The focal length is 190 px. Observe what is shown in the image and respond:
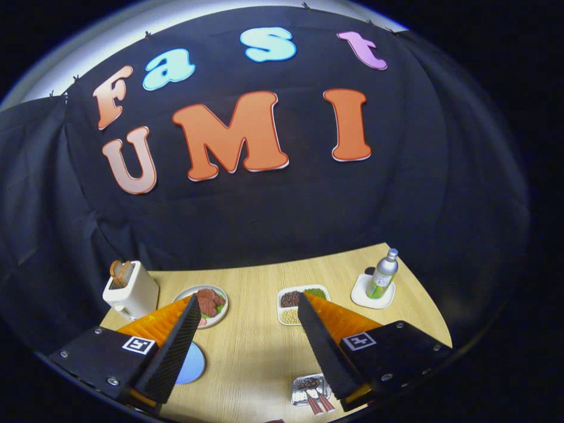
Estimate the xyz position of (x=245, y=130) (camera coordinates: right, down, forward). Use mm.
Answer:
(-104, -294, 556)

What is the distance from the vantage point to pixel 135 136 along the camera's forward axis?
526 mm

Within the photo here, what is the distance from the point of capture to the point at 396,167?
0.63 meters

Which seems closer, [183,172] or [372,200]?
[183,172]

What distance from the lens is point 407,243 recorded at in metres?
0.81

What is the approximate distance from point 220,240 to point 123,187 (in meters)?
0.51

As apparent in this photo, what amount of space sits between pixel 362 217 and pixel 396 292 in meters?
0.36

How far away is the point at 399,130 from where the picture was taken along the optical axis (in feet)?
1.83

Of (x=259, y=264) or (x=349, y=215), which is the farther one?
(x=259, y=264)

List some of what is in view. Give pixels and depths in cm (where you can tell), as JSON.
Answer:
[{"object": "white coaster", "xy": [364, 298], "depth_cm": 47.6}, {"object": "wooden table", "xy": [249, 353], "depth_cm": 35.0}, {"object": "white toaster", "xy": [130, 289], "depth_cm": 38.0}, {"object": "silvery wire cutlery holder", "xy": [303, 390]}, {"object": "silver bottle", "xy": [383, 273], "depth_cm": 41.8}, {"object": "round blue plate", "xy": [193, 363]}]

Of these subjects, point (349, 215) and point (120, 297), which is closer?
point (120, 297)

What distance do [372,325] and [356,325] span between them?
1.1 centimetres

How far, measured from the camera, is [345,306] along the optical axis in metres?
0.47

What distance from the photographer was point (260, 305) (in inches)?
20.31

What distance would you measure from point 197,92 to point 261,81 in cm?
21.3

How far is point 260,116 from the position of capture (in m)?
0.54

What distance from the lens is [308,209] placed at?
698 millimetres

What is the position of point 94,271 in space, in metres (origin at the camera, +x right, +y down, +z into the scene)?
(-0.929, 0.349, 0.592)
